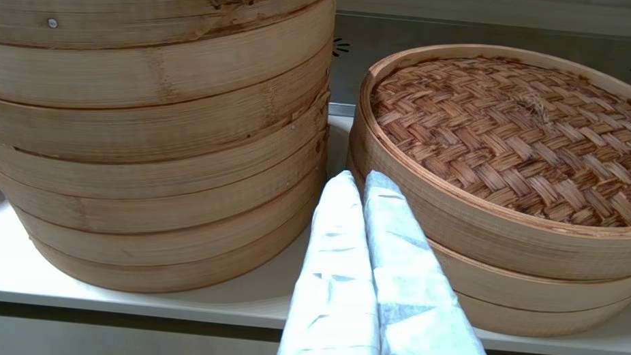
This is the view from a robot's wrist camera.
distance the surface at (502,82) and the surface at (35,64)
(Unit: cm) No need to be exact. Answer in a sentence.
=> The 3D distance between the surface at (502,82) and the surface at (35,64) comes to 35cm.
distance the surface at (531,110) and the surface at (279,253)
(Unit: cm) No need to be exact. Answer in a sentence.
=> The 3D distance between the surface at (531,110) and the surface at (279,253) comes to 24cm.
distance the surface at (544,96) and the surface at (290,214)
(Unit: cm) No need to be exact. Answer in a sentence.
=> The 3D distance between the surface at (544,96) and the surface at (290,214) comes to 24cm.
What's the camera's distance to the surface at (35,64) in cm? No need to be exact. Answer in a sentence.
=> The depth of the surface at (35,64) is 21cm.
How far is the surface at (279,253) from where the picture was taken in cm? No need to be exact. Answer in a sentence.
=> The range from the camera to the surface at (279,253) is 36cm.
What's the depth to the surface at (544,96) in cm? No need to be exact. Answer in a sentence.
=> The distance from the camera to the surface at (544,96) is 37cm.
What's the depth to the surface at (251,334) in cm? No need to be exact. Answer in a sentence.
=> Seen from the camera, the surface at (251,334) lies at a depth of 34cm.
